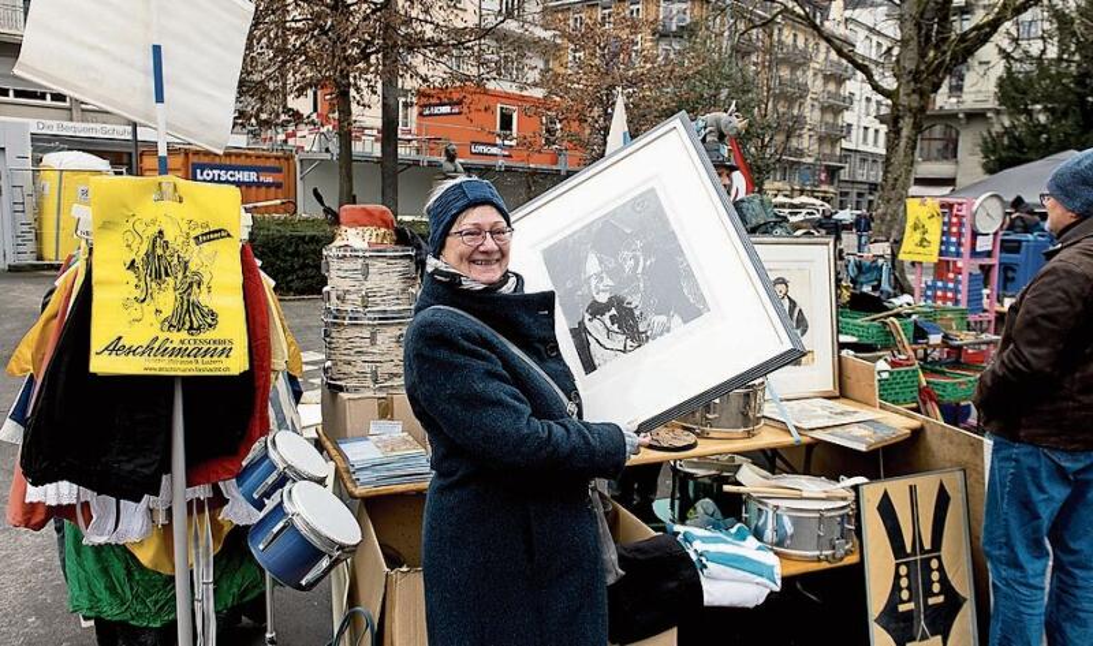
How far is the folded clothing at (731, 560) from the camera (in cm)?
276.0
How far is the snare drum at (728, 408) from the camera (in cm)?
307.8
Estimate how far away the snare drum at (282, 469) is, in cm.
248.6
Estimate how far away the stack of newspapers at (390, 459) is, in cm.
275.0
